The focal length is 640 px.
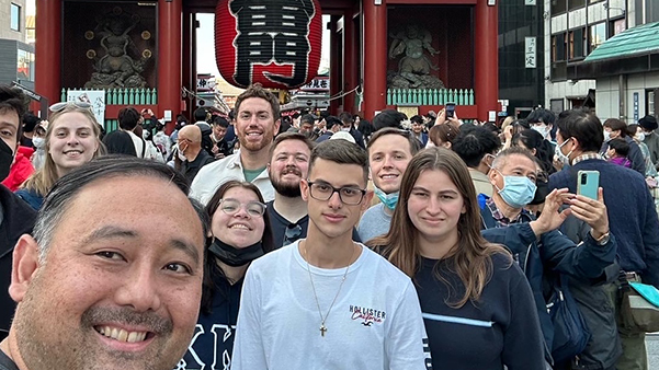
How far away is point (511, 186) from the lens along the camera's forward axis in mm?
3027

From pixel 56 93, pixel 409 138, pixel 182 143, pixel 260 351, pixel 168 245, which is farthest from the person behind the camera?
pixel 56 93

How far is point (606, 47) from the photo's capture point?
1447 cm

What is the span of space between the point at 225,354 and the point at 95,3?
1589 centimetres

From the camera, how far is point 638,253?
12.1 feet

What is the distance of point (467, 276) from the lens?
2.31 m

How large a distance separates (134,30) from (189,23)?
345 cm

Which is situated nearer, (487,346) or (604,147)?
(487,346)

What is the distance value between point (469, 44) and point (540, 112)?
8279 mm

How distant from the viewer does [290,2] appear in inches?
561

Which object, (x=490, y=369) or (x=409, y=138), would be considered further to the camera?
(x=409, y=138)

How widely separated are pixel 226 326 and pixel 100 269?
1.44 metres

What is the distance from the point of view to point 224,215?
2.53 meters

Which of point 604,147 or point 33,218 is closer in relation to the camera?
point 33,218

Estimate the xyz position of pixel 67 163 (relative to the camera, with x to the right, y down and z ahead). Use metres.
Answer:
(-1.35, -0.11, 3.23)

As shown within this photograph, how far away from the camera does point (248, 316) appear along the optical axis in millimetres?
2165

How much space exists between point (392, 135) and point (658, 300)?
163 cm

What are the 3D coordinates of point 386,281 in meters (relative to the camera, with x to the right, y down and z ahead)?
(0.19, 0.32, 2.17)

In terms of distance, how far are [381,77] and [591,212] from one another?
13.5m

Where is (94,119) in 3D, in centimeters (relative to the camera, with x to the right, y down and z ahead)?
(-133, -37, 356)

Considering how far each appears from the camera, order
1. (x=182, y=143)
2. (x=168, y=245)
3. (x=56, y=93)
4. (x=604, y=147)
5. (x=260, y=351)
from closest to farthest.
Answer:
(x=168, y=245), (x=260, y=351), (x=182, y=143), (x=604, y=147), (x=56, y=93)

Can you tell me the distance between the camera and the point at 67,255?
1.06 meters

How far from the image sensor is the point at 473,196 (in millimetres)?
2448
